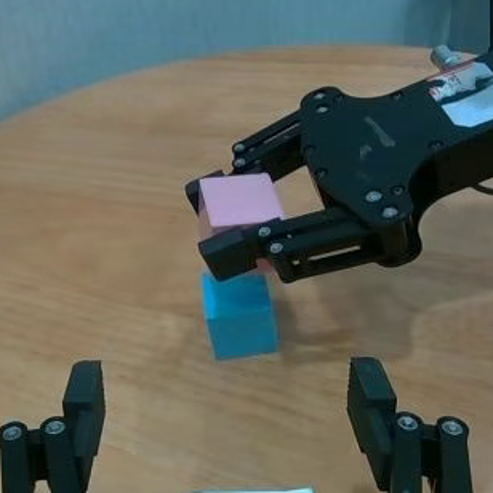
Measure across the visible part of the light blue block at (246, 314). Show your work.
True size ≈ 3.2 cm
Edges: (203, 318), (276, 312)
Size in pixels = √((276 - 203)² + (318 - 312)²) = 73 px
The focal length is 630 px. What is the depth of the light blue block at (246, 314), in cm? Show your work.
Depth = focal length × true size / size in pixels = 630 × 3.2 / 73 = 27.6 cm
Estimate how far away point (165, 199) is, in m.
0.399
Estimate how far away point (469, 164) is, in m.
0.234
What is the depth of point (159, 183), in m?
0.413
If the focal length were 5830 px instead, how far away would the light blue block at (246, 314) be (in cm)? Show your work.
Depth = focal length × true size / size in pixels = 5830 × 3.2 / 73 = 255.6 cm
